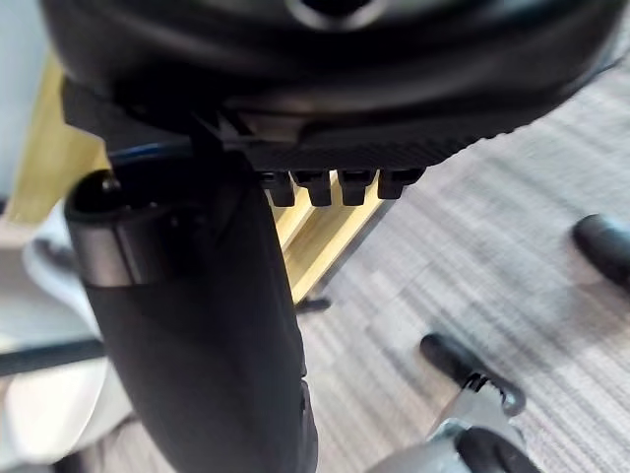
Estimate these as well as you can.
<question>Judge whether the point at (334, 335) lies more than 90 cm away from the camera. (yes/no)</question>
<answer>no</answer>
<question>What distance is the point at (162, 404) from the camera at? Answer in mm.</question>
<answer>The depth is 47 mm.</answer>
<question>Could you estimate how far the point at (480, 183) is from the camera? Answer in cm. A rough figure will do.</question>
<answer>Roughly 57 cm.</answer>
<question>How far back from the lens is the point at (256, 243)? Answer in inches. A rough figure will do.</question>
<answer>2 in, roughly.</answer>
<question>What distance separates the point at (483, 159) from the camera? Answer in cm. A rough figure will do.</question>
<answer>Depth: 57 cm.</answer>
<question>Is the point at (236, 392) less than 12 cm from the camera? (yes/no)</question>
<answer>yes</answer>
